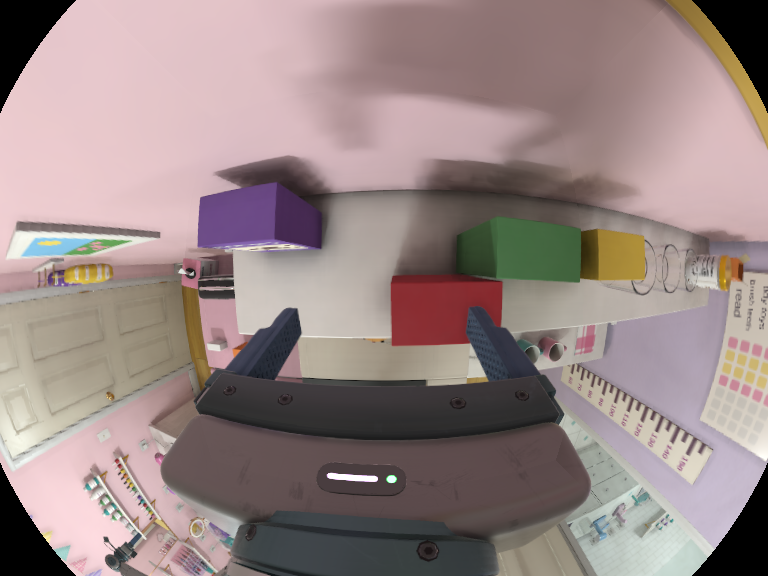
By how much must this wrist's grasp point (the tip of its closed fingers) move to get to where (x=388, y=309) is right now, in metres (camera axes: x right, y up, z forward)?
(0.007, -0.007, 0.172)

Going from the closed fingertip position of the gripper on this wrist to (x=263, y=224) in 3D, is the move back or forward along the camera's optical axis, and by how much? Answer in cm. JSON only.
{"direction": "forward", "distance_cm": 2.9}

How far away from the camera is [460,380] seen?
64.0 centimetres

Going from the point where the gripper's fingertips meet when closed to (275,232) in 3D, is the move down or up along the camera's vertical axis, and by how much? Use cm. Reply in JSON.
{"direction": "up", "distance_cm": 6.7}

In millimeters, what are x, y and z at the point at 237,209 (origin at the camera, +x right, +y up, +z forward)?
(-129, 69, 191)

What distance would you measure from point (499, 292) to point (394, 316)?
86 mm

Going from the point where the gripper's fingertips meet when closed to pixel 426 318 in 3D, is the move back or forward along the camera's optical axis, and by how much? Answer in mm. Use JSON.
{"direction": "forward", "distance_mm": 30}

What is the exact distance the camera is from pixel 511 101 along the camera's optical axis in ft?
0.37

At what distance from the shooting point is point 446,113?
0.450ft

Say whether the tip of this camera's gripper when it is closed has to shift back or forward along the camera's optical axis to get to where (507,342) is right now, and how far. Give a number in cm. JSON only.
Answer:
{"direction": "back", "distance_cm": 4.9}

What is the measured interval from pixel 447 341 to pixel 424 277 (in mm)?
85

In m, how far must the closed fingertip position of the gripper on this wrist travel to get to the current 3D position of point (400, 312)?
0.03

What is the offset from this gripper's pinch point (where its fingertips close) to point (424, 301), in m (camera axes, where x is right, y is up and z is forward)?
(0.032, 0.011, 0.029)

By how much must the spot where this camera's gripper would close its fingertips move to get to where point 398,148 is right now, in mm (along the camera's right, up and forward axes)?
(13, 142, 34)

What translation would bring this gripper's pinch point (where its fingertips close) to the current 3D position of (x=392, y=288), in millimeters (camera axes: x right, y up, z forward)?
(7, 21, 29)

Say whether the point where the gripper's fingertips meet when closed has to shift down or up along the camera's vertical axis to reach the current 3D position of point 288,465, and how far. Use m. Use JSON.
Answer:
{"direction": "down", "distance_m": 0.019}

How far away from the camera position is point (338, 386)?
0.241ft

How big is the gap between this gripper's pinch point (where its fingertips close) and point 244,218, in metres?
0.15

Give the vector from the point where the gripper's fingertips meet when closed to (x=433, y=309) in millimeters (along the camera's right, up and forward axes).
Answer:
(39, 5, 29)

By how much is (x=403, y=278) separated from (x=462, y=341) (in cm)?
8.7
